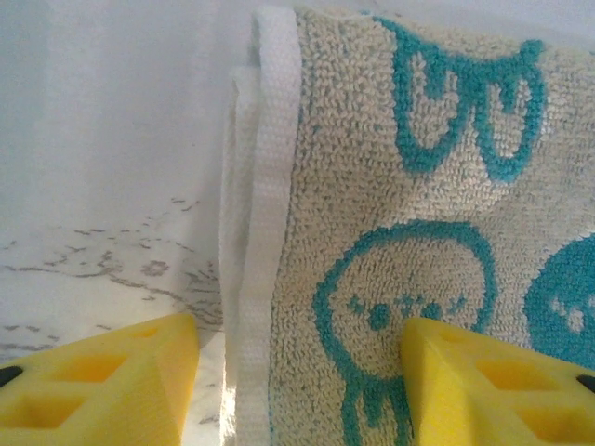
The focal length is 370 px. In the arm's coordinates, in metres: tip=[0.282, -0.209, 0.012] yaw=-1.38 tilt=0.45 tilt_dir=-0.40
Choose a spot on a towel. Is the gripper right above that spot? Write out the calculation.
Towel: pixel (410, 166)
Spot straight below the gripper: (299, 334)
Gap right in the picture ~ 0.022 m
Gap up in the picture ~ 0.044 m
Picture right, in the arm's axes = (cos(yaw), sin(yaw)) = (cos(-1.38), sin(-1.38)) = (0.190, -0.982)
Picture up, in the arm's axes = (-sin(yaw), cos(yaw)) = (0.982, 0.190)
Move = gap right * picture right + gap up * picture up = 0.022 * (0.190, -0.982) + 0.044 * (0.982, 0.190) = (0.047, -0.013) m
Goal = tip + move = (0.282, -0.209) + (0.047, -0.013) = (0.329, -0.222) m
Length of the move = sqrt(0.047**2 + (-0.013)**2) = 0.049 m
Lined up (within 0.02 m)? 0.049 >= 0.02, so no
